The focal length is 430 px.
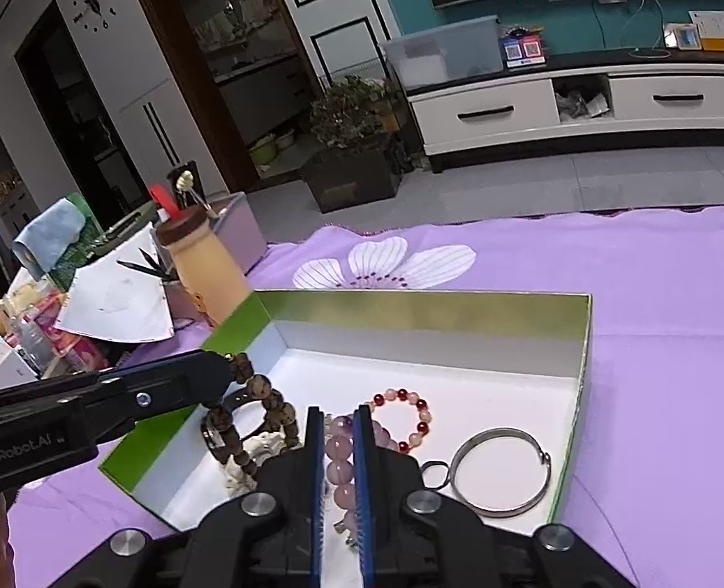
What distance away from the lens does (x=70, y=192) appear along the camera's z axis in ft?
10.285

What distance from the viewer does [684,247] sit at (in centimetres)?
32.2

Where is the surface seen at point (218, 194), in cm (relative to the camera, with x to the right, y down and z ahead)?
(-97.3, -68.7, 277.9)

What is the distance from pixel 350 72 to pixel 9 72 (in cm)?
311.3

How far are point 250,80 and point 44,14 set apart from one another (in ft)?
6.210

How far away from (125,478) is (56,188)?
152.39 inches

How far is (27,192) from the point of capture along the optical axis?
2798 millimetres

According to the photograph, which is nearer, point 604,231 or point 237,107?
point 604,231

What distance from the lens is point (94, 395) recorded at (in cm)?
11.5

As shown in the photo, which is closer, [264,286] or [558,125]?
[264,286]

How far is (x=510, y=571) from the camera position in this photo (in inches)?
2.46

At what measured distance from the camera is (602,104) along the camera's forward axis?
142.3cm

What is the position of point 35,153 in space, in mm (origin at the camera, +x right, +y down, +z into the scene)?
(-2792, -1264, 2779)

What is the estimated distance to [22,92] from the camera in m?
2.552

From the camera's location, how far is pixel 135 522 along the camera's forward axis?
0.278m

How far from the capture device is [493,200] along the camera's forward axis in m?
1.489

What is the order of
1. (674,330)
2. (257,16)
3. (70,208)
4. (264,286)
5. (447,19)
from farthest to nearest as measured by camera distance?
(257,16), (447,19), (70,208), (264,286), (674,330)

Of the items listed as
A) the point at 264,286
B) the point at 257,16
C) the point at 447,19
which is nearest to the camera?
the point at 264,286

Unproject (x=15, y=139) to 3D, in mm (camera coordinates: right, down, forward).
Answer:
(-2903, -1364, 2582)

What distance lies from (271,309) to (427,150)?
5.200 ft

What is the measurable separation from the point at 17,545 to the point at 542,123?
1.903 meters

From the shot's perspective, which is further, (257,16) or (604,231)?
(257,16)

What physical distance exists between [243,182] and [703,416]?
2.906 m
